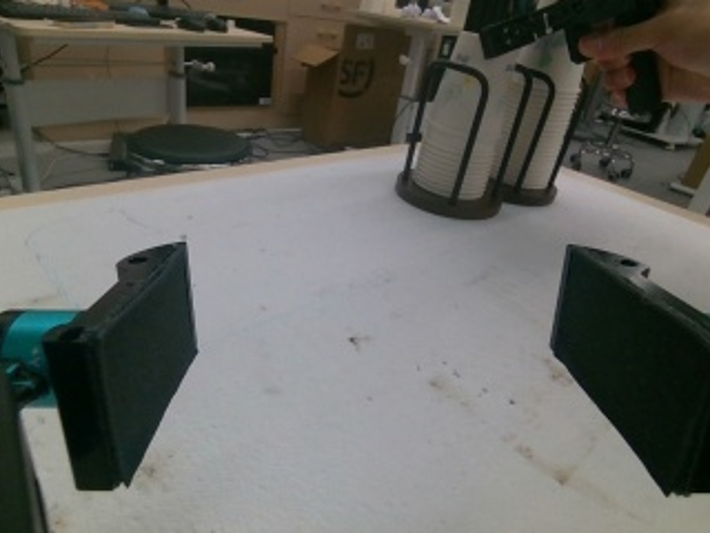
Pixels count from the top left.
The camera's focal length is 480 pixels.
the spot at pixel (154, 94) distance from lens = 77 in.
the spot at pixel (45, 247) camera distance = 12 in.
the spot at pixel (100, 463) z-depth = 3 in.
